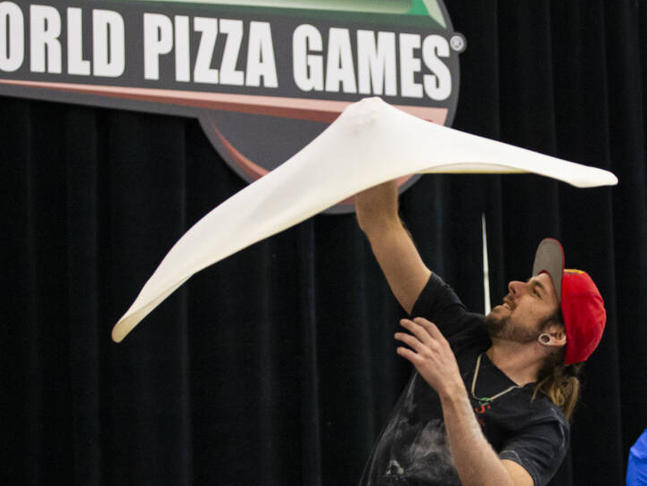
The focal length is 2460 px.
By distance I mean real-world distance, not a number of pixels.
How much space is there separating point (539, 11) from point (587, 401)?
4.13 ft

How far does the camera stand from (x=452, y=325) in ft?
14.7

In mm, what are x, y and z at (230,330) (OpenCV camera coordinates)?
(-259, 246, 6891)

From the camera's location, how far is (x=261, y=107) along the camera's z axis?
7083mm

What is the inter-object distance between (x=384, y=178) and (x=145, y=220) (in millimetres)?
2954

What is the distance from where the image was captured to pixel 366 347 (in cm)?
708

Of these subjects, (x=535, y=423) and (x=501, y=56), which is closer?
(x=535, y=423)

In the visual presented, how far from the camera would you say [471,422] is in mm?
3577

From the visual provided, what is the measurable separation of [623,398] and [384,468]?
3824 mm

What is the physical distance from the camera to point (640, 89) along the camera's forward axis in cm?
798

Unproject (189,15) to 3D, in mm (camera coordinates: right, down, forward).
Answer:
(-380, -644, 7011)

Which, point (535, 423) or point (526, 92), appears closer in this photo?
point (535, 423)

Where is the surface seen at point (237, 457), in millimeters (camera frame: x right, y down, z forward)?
(-237, 593, 6807)

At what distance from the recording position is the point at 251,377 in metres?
6.88

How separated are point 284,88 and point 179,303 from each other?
2.62 ft

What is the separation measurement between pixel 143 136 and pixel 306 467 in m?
1.03

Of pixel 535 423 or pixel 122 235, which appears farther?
pixel 122 235

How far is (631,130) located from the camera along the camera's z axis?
7.85m

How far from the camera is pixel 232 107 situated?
7.04 m

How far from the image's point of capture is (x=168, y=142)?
22.8 ft

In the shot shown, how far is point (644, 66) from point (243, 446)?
2101 mm
